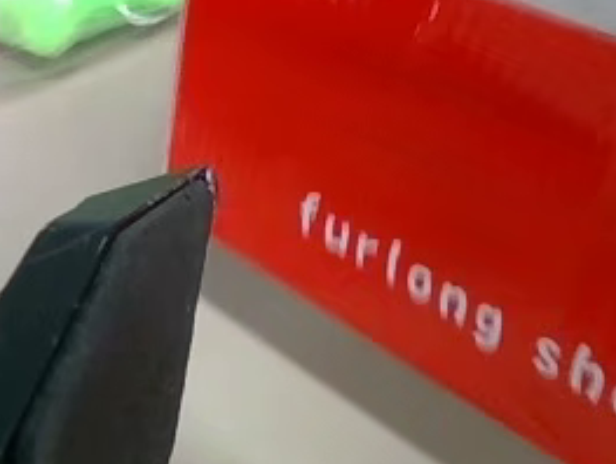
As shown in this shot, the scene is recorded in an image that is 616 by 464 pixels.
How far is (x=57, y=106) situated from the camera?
0.37m

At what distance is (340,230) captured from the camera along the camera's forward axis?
0.680 ft

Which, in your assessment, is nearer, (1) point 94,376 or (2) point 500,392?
(1) point 94,376

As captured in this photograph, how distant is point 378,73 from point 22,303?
0.12m

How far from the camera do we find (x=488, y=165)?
6.71 inches

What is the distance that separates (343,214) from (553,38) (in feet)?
0.22

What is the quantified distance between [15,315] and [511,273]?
4.81 inches

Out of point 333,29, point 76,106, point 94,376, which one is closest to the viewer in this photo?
point 94,376

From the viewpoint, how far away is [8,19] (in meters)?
0.37

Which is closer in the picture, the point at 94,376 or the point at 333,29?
the point at 94,376

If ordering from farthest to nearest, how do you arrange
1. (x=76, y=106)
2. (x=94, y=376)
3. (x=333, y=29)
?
(x=76, y=106), (x=333, y=29), (x=94, y=376)

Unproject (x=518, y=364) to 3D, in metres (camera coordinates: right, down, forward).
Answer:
(0.043, 0.027, 0.186)

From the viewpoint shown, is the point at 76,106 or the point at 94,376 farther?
the point at 76,106

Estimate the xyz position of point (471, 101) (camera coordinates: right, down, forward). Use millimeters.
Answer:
(30, -24, 169)

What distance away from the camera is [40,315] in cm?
7.2

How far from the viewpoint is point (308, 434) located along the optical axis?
0.24 meters

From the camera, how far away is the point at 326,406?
0.25m

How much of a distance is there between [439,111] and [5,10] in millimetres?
248

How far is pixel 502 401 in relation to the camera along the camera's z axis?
0.19 m

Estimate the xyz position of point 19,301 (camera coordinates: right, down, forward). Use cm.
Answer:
(-2.1, 0.5, 7.3)

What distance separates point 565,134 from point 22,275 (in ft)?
0.36

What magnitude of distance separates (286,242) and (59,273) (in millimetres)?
143

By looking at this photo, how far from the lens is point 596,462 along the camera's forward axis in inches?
7.04
